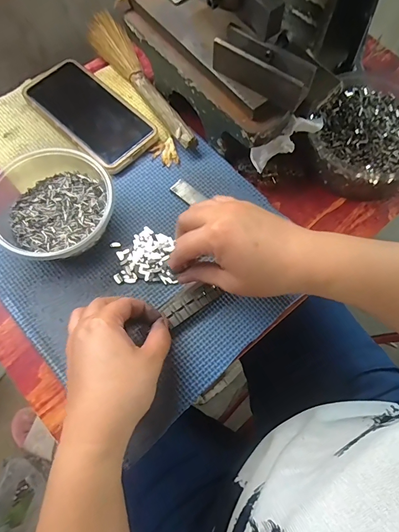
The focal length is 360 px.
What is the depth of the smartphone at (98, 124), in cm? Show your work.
Edges: (44, 73), (140, 156)
True span across the view ≈ 14.4 cm
Apparent span = √((140 - 44)² + (156 - 73)²) = 127 px
Depth = focal length × true span / apparent span = 360 × 14.4 / 127 = 40.8 cm
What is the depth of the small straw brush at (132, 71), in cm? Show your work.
Edges: (93, 17), (192, 150)
True span across the view ≈ 19.3 cm
Apparent span = √((192 - 93)² + (150 - 17)²) = 166 px
Depth = focal length × true span / apparent span = 360 × 19.3 / 166 = 41.9 cm
